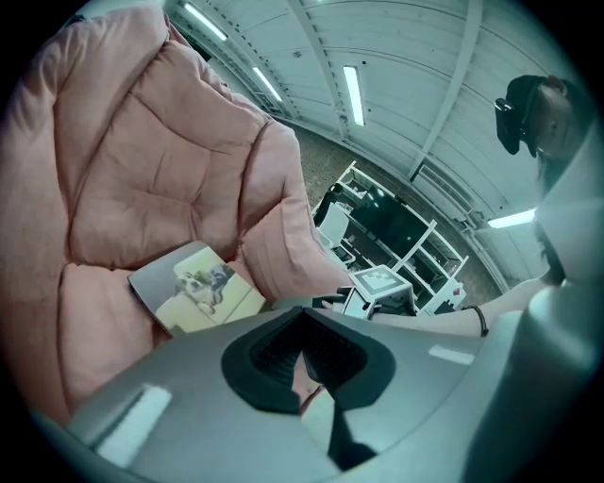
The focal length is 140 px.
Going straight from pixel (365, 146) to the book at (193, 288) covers 488 centimetres.
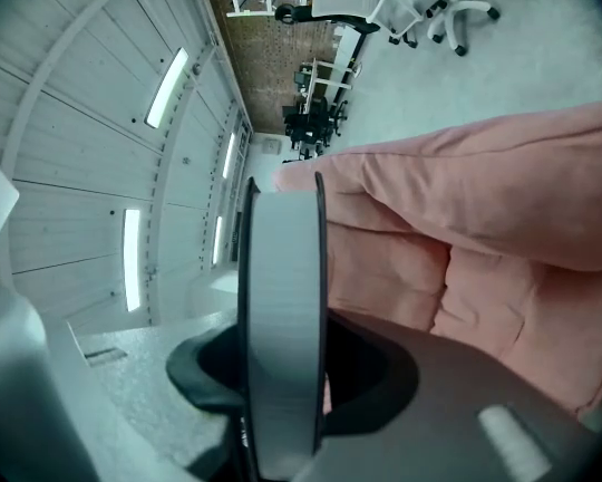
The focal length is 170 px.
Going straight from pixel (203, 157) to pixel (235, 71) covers 241 centimetres.
